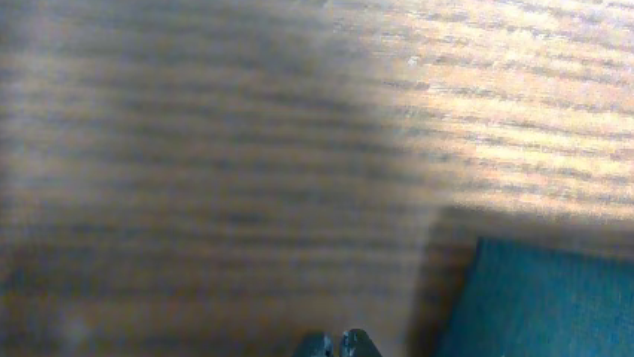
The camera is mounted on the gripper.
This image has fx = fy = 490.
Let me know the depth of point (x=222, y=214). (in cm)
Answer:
Roughly 10.0 centimetres.
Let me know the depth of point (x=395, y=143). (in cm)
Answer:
Somewhere near 11.0 centimetres.
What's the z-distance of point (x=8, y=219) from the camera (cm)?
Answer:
Maybe 9.2 centimetres.
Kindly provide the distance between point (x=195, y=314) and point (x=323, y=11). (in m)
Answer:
My estimate is 0.072 metres.
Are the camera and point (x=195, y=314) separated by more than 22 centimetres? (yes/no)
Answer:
No
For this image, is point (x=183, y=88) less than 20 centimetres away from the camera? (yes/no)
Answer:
Yes
